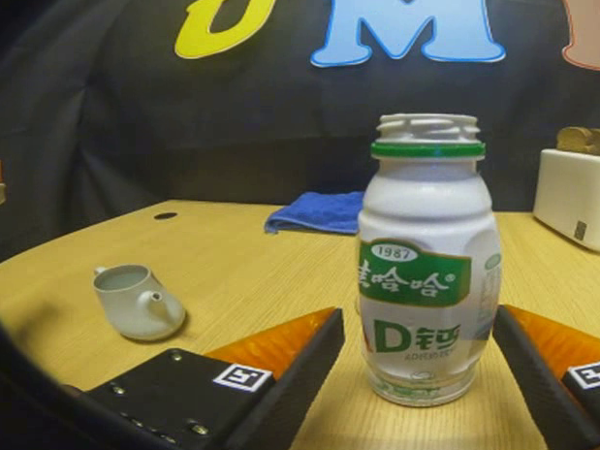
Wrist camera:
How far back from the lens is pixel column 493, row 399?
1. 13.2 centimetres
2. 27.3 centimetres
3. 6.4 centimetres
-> 1
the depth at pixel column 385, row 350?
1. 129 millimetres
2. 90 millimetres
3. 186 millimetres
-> 1
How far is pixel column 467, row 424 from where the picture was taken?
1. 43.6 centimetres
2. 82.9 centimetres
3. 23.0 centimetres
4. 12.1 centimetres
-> 4
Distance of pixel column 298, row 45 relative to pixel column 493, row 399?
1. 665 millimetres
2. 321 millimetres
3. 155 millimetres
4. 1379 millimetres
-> 1
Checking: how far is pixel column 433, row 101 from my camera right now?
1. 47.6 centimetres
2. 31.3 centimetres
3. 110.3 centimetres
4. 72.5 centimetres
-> 1
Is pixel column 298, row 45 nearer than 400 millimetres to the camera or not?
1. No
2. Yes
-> 1
